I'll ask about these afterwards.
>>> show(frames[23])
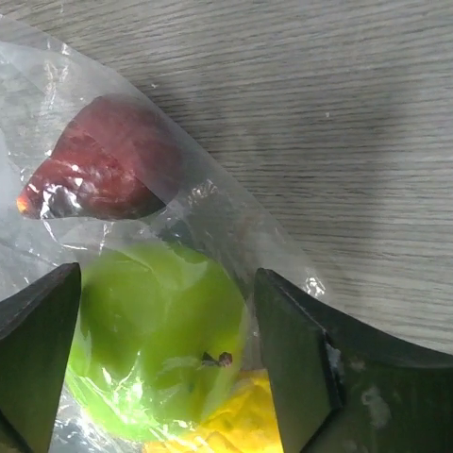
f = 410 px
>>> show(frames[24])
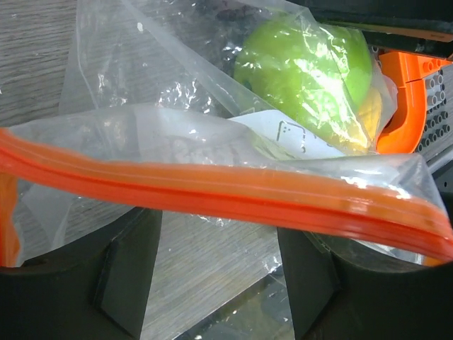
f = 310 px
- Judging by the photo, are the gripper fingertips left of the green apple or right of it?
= left
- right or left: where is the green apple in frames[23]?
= left
